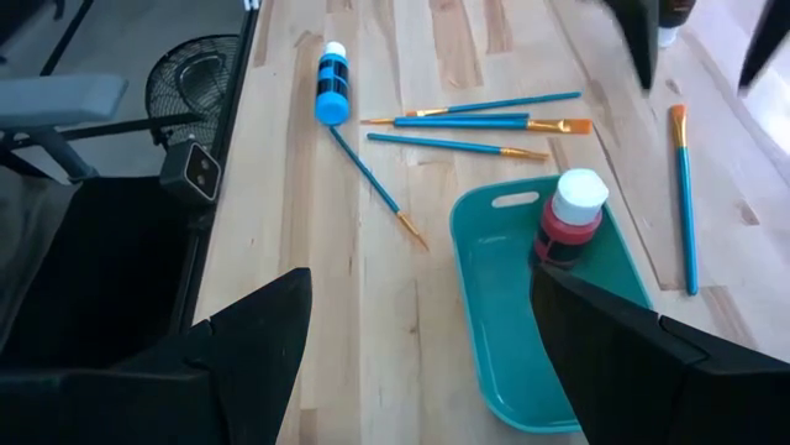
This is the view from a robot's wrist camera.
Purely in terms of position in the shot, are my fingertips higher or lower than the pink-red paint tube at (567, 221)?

lower

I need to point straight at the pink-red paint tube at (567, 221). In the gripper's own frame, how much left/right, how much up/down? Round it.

9 cm right, 3 cm down

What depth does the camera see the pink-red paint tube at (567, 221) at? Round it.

~23 cm

